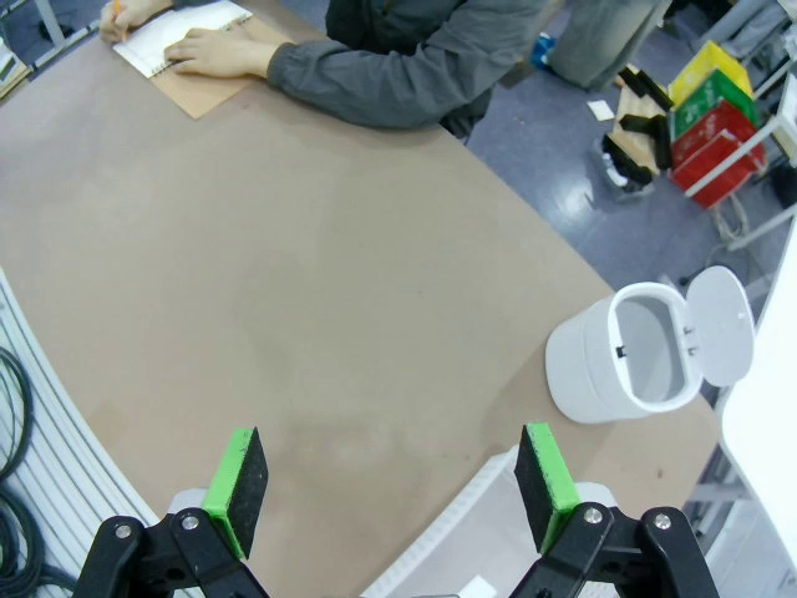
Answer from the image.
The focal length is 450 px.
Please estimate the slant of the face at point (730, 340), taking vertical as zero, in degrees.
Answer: 16
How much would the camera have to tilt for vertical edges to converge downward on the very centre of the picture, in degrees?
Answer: 21
